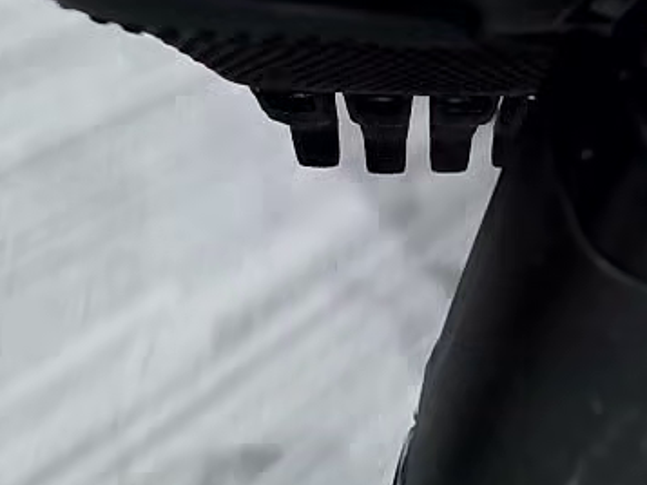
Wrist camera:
Looking through the camera, pixel x=394, y=67 is about 3.0 in away.
The distance between the lens and pixel x=365, y=76 is 3.2 in.
As for pixel x=216, y=292 and pixel x=240, y=26, the farther away is pixel x=216, y=292.
